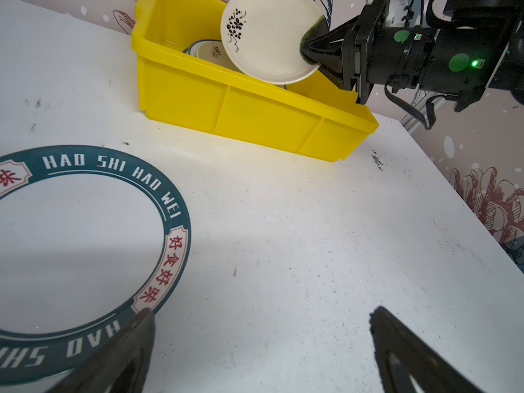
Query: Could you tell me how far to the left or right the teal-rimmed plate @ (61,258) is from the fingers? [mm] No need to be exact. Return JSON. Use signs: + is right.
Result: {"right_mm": -159}
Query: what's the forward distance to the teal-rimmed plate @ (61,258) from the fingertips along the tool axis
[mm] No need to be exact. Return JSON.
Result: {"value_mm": 76}
